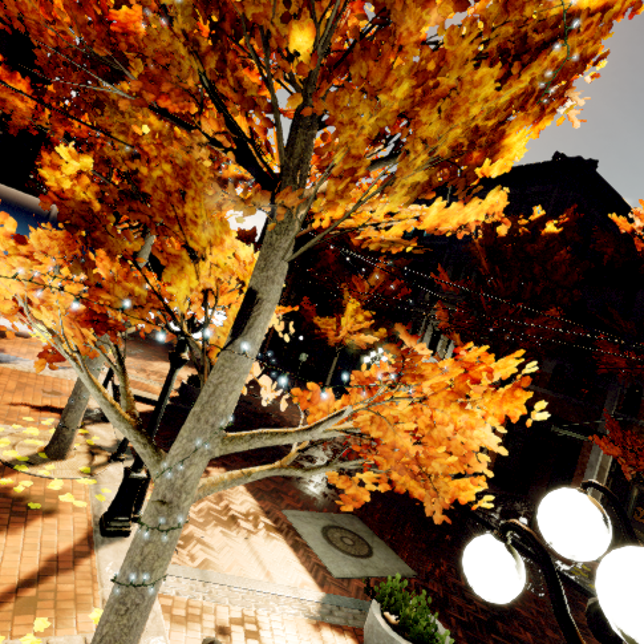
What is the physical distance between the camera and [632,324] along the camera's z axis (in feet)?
41.3

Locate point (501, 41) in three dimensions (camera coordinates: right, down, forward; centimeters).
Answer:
(138, -215, 311)

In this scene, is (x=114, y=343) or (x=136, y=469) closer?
(x=114, y=343)

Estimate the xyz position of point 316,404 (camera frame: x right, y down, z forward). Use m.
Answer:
(-0.05, 0.72, 3.89)

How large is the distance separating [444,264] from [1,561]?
21353 mm

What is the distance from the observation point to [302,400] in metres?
4.05

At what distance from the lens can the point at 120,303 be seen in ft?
9.80

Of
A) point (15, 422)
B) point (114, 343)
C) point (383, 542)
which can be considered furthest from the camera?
point (383, 542)

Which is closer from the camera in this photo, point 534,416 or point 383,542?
point 534,416

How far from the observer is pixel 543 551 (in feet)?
5.86

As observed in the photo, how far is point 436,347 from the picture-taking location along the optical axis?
2204 cm

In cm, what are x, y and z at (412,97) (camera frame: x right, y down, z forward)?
(53, -132, 239)

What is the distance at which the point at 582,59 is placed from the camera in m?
2.76

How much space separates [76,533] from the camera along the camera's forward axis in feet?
19.6

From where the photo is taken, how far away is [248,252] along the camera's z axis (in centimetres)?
443

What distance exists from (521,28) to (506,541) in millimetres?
3440

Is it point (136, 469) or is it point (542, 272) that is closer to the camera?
point (136, 469)

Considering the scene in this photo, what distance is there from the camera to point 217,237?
408 cm

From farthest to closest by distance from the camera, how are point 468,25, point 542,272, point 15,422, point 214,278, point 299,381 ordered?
point 299,381, point 542,272, point 15,422, point 214,278, point 468,25

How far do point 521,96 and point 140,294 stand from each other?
306cm

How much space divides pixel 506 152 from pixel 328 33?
1.83 m

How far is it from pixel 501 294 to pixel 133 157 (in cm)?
1150

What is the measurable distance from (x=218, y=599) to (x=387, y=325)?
1855 centimetres
